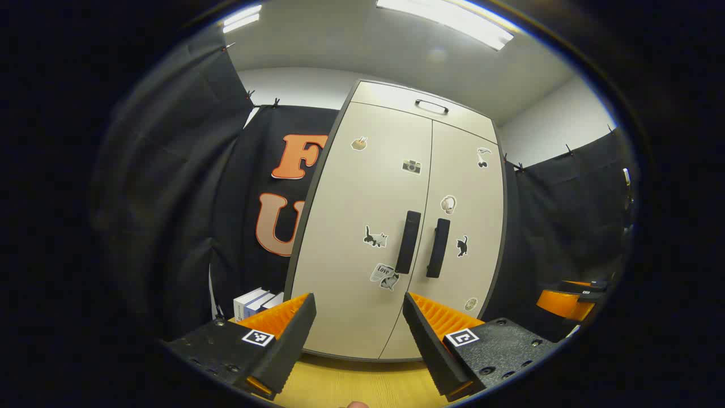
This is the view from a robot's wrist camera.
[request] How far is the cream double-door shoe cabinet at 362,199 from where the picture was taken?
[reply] 15.7 in
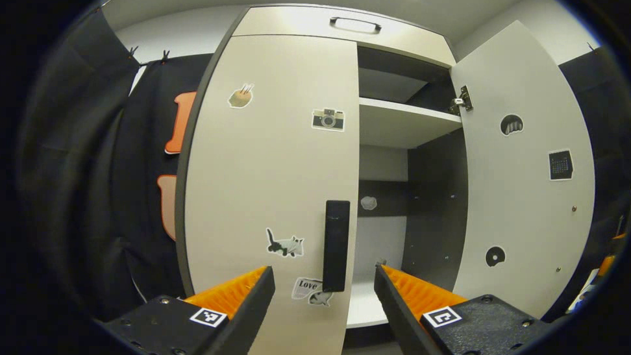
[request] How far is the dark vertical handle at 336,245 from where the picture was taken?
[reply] 9.7 in
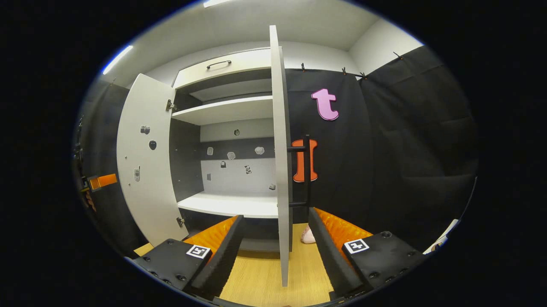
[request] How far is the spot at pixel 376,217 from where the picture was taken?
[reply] 28.2 in
